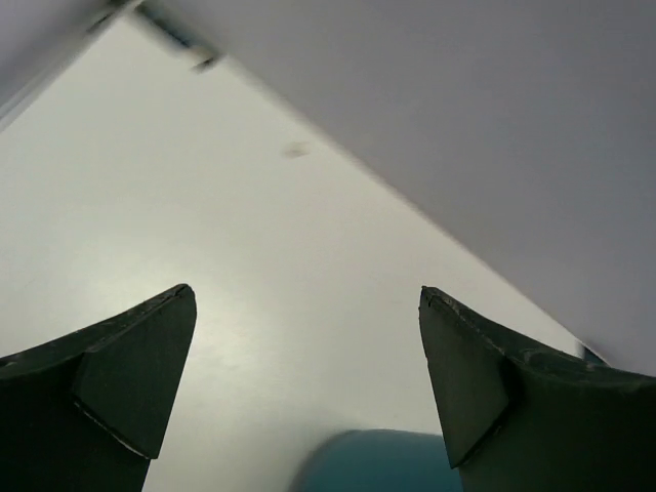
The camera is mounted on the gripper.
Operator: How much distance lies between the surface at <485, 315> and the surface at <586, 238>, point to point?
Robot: Roughly 208 millimetres.
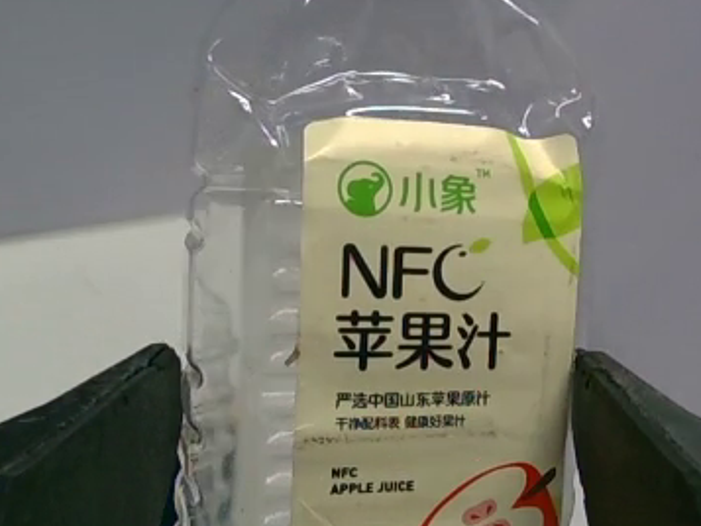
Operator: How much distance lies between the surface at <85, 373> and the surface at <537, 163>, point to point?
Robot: Roughly 573 millimetres.
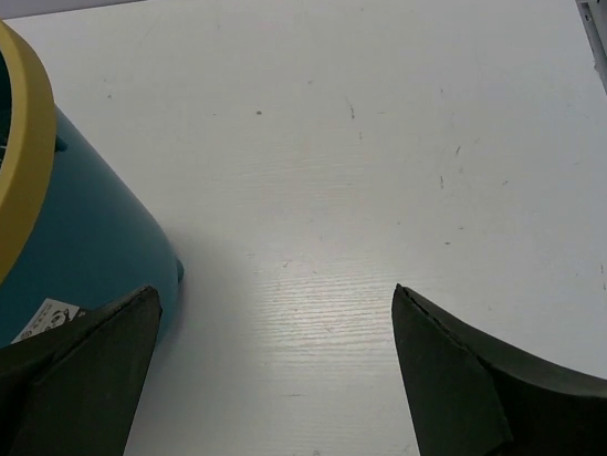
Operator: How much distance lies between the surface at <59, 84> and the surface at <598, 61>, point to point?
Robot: Roughly 675 millimetres.
